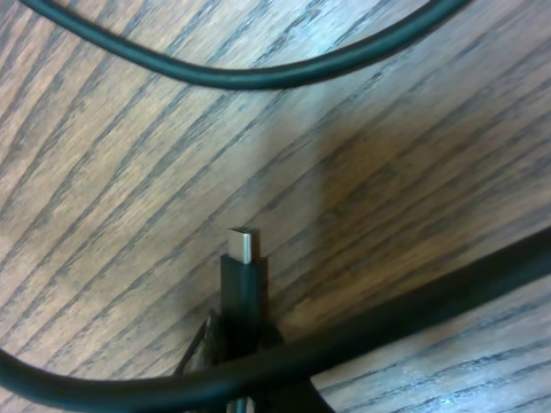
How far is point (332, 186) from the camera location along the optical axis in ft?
0.287

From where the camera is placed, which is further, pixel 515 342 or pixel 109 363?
pixel 109 363

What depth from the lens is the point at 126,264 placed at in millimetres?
103

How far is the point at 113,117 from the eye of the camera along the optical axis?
0.096 metres

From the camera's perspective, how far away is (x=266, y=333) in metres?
0.089

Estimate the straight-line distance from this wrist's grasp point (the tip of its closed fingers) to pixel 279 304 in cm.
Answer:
1.2

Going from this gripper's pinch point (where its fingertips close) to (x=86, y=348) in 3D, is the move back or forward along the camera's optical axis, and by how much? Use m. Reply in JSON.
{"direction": "forward", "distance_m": 0.018}

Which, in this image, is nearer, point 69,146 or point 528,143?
point 528,143

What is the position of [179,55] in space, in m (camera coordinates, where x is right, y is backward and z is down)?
(-0.023, -0.088, -0.036)

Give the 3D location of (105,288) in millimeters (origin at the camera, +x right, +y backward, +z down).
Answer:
(-50, -107, 24)

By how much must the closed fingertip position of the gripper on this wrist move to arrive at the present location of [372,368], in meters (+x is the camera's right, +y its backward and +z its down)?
(0.031, 0.001, 0.006)

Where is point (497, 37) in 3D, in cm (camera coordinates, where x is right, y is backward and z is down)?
(4.3, -7.5, -3.3)

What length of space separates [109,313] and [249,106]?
7.4 centimetres

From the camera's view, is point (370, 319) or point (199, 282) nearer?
point (370, 319)

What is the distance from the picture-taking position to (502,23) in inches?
2.94

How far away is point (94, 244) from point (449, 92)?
0.322 ft

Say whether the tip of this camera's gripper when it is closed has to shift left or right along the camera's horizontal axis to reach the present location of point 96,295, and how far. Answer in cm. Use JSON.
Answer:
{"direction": "left", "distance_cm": 4.7}

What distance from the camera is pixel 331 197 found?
0.088 metres

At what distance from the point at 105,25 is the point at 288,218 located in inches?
2.63

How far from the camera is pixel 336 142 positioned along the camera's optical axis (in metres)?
0.085

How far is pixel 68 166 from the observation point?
0.101m

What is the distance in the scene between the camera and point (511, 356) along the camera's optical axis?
87 millimetres

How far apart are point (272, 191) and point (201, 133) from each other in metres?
0.023

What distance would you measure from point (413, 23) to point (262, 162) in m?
0.043

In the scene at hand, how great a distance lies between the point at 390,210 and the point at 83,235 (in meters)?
0.084
